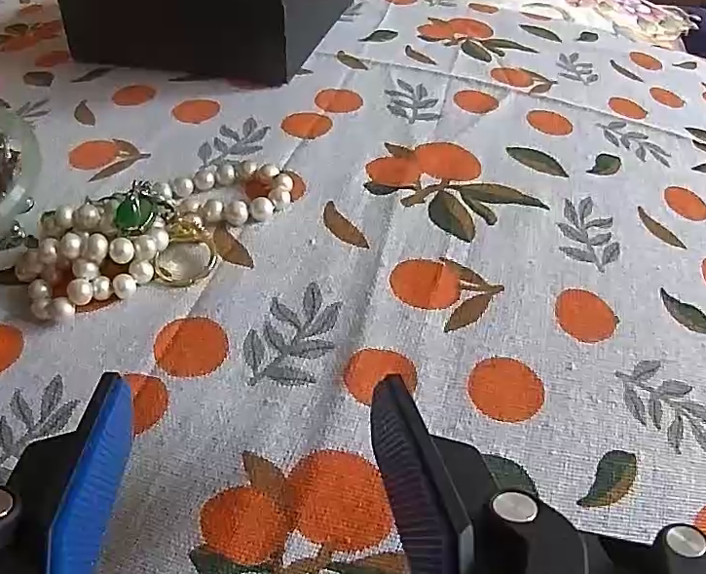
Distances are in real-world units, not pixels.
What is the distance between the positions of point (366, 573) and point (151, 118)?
0.203m

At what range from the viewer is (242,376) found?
0.514 feet

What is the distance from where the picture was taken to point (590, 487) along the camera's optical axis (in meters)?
0.139

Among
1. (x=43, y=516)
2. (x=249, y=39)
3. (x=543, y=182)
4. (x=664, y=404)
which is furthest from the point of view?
(x=249, y=39)

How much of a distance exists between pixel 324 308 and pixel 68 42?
21.8cm

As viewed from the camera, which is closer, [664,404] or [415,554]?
[415,554]

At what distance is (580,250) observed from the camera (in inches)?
7.73

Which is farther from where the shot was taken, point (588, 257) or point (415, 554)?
point (588, 257)

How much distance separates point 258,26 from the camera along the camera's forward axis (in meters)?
0.242

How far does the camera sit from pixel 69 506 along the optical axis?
0.076 meters

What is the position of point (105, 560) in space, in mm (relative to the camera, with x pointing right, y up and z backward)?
(-54, -64, -118)

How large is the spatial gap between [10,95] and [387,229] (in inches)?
8.16

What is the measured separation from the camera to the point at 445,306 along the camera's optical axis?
0.581ft

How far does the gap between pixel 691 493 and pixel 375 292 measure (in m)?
0.110

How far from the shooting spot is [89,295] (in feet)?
0.536

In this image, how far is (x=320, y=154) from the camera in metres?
0.227

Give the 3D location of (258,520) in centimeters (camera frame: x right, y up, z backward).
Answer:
(-2.0, -5.4, -12.9)

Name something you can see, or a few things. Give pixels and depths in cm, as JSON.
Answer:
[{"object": "orange-print bedspread", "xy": [451, 267], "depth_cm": 18.8}]
